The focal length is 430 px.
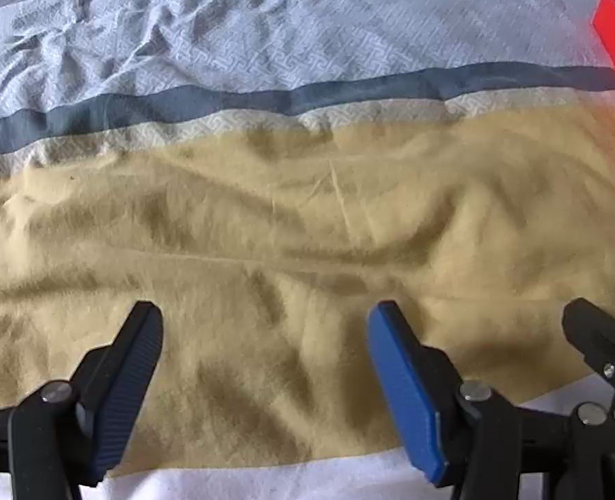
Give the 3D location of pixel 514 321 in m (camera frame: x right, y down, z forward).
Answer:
(0.085, 0.031, 0.157)

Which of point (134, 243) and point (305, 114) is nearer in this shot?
point (134, 243)

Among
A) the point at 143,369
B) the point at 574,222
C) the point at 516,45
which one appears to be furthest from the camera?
the point at 516,45

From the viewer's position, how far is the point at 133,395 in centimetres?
9.2

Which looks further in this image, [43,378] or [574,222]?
[574,222]

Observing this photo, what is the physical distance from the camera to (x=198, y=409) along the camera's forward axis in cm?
13.7

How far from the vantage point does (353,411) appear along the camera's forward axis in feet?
0.47

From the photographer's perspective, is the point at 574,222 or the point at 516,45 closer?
the point at 574,222

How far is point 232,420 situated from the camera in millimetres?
138

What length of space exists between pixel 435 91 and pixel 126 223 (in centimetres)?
17.5

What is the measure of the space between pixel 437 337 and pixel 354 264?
4.6cm

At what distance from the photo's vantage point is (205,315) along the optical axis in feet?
0.50

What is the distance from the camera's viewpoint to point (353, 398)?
0.477ft

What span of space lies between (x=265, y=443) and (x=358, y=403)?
1.41 inches

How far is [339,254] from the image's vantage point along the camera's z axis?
0.18 m

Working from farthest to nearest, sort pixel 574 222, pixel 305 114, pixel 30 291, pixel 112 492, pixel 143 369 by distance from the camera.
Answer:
pixel 305 114, pixel 574 222, pixel 30 291, pixel 112 492, pixel 143 369

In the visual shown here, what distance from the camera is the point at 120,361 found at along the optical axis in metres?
0.09

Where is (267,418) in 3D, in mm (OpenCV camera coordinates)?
(-13, 60, 140)

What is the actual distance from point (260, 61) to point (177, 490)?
8.75 inches

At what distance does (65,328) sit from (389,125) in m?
0.18

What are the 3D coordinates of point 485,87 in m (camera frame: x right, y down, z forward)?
(0.106, -0.090, 0.218)

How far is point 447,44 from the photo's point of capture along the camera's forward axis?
0.23m

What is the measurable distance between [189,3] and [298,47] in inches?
3.99
